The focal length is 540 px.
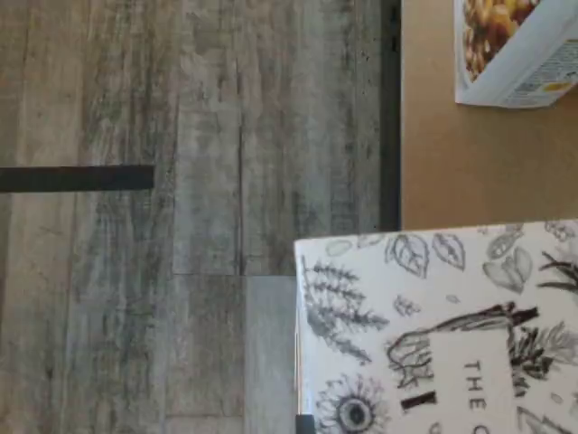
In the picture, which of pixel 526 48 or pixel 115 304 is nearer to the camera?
pixel 526 48

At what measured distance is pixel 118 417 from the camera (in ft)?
1.232

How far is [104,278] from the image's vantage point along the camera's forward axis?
390 millimetres

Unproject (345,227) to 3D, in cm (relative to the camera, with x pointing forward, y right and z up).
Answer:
(39.8, 3.6, 0.0)

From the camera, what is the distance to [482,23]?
28.3 cm

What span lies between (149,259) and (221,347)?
0.082 meters

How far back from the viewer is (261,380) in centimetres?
38.0

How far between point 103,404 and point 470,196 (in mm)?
279

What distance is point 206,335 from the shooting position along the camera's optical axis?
1.260 ft

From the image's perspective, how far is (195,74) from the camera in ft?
1.358

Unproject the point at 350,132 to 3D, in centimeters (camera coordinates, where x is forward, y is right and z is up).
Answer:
(40.9, 4.1, 7.1)

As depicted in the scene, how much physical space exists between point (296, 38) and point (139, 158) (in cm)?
15.0

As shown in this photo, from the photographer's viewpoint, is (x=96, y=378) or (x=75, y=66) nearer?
(x=96, y=378)

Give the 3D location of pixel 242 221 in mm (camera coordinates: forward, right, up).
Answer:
(397, -40, 4)

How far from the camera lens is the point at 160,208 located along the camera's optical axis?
0.398 metres

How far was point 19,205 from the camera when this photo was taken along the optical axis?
1.308 feet

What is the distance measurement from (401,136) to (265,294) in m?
0.146

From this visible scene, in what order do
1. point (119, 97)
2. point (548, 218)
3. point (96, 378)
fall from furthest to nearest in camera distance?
point (119, 97)
point (96, 378)
point (548, 218)

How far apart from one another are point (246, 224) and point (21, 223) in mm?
162

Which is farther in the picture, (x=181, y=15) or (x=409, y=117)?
(x=181, y=15)

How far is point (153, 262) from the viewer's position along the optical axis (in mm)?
392

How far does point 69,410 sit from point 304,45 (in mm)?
313

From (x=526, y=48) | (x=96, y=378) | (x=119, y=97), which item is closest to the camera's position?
(x=526, y=48)
